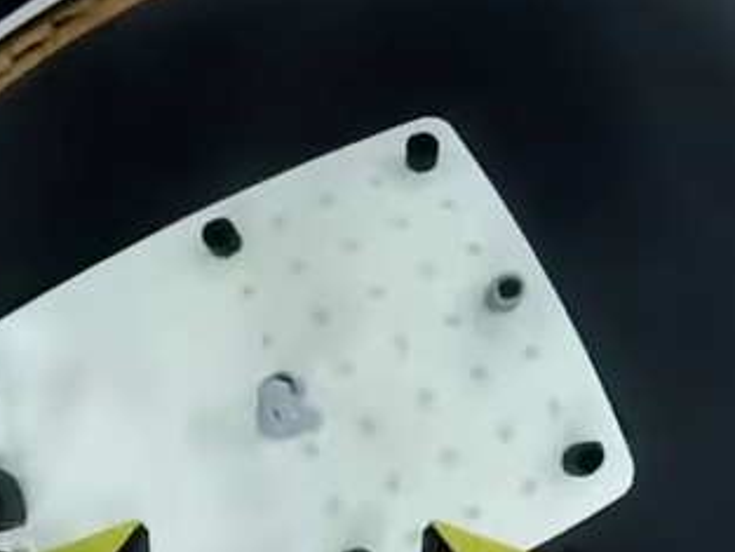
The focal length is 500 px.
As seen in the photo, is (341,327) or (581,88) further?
(581,88)

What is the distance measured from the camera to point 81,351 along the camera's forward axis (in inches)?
6.57

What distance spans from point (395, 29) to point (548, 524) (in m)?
0.226

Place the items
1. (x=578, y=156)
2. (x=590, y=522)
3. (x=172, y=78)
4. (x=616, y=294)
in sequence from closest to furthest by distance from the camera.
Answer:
(x=590, y=522) < (x=616, y=294) < (x=578, y=156) < (x=172, y=78)

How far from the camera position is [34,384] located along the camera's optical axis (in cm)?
16.2

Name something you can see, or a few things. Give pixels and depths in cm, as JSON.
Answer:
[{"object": "small grey earbud", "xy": [285, 407], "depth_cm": 13.0}, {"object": "board", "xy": [177, 346], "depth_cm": 16.6}]

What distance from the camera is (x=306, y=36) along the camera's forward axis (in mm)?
229

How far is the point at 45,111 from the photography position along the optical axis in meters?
0.227

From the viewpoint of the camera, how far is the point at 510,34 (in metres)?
0.227

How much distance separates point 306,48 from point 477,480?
204 mm

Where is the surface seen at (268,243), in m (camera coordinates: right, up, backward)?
(-0.036, 0.012, -0.180)

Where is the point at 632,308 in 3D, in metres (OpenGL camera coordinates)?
(0.102, -0.009, -0.172)

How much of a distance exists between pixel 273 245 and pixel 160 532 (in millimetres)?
110

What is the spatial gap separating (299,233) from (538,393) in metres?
0.101

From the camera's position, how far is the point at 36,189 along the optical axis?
0.673 feet

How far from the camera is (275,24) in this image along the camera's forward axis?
0.235m

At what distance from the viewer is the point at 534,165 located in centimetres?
19.5

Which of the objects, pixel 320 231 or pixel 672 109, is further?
pixel 672 109
